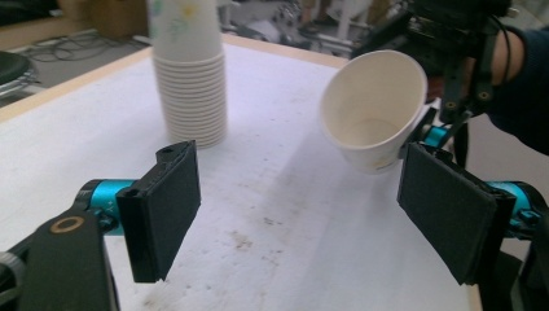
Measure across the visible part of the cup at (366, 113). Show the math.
Real size ≈ 8.9 cm
Edge pixels: (344, 155), (399, 52)
Size in the image = sqrt((399 - 344)^2 + (155 - 52)^2) = 117 px
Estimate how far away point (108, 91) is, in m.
0.407
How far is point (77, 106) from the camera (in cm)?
36.9
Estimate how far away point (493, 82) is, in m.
0.258
